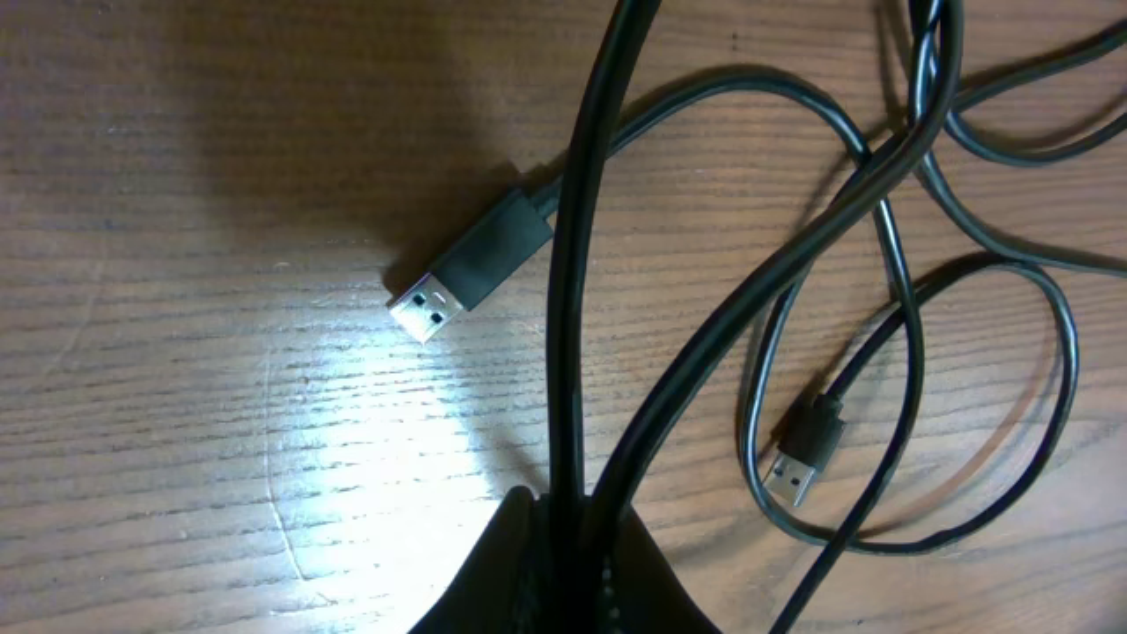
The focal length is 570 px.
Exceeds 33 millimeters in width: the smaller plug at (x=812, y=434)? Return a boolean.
False
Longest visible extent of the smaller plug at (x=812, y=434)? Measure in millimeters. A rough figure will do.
38
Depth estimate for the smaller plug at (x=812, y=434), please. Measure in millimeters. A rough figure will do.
182
